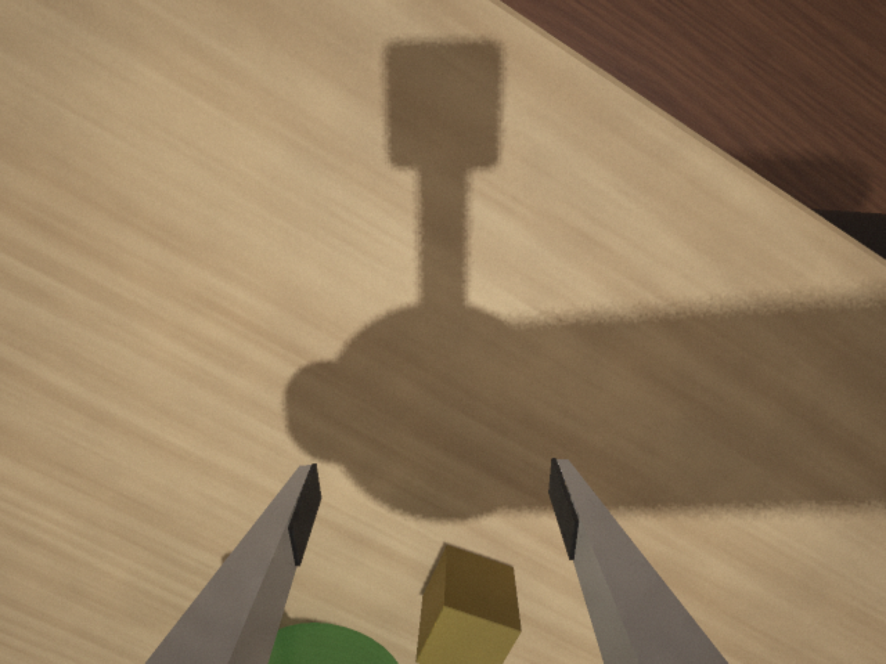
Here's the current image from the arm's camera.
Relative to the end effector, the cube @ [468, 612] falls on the right.
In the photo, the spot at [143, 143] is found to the left of the gripper.
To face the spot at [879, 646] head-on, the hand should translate 16.7 cm to the right and 9.6 cm down.
